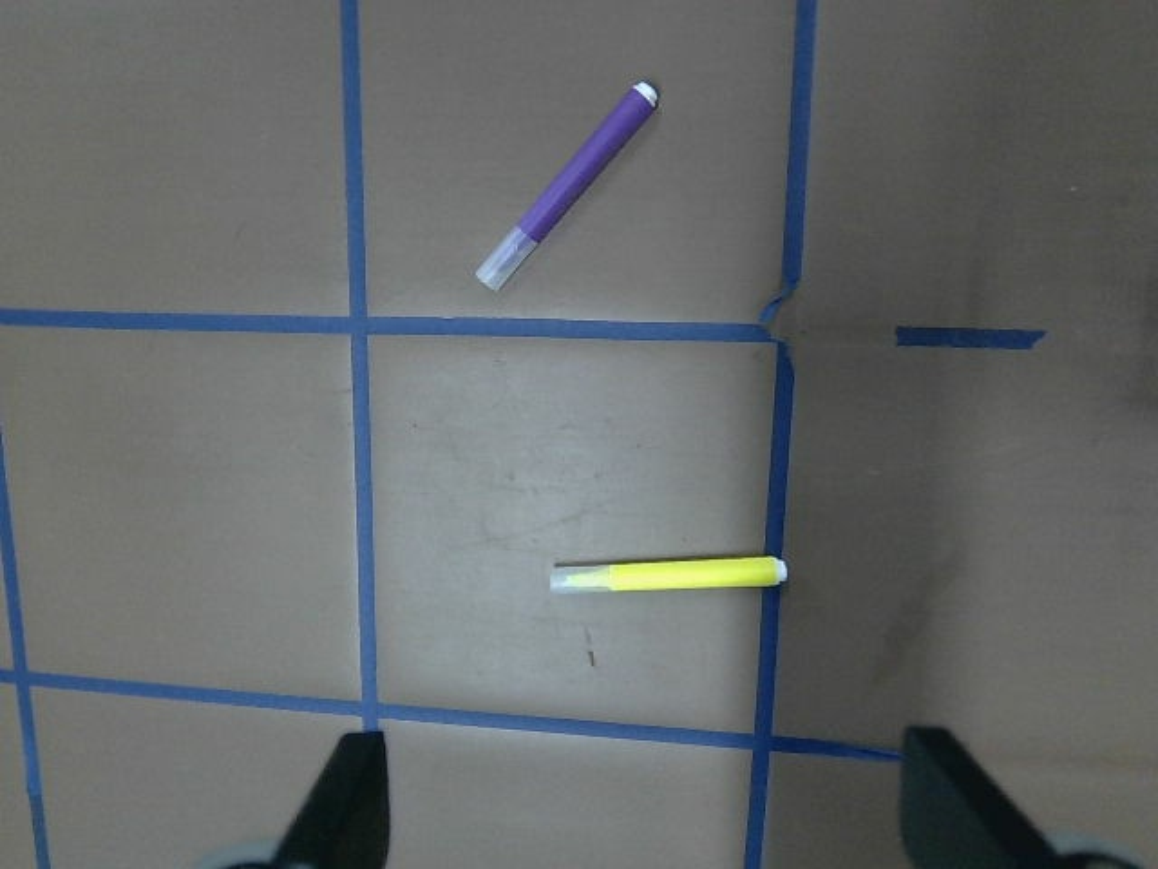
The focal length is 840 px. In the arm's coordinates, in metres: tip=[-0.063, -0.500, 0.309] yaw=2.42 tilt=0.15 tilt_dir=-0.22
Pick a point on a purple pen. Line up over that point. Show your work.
Purple pen: pixel (641, 100)
Where the gripper would land: (681, 441)
Gap right in the picture ≈ -0.023 m
Gap up in the picture ≈ 0.179 m
Picture right, in the arm's axes = (cos(yaw), sin(yaw)) = (cos(2.42), sin(2.42)) = (-0.751, 0.661)
Picture up, in the arm's axes = (-sin(yaw), cos(yaw)) = (-0.661, -0.751)
Move = gap right * picture right + gap up * picture up = -0.023 * (-0.751, 0.661) + 0.179 * (-0.661, -0.751) = (-0.101, -0.150) m
Goal = tip + move = (-0.063, -0.500) + (-0.101, -0.150) = (-0.164, -0.650) m
Length of the move = sqrt((-0.101)^2 + (-0.150)^2) = 0.181 m
Lined up already (within 0.02 m)? 0.181 >= 0.02, so no
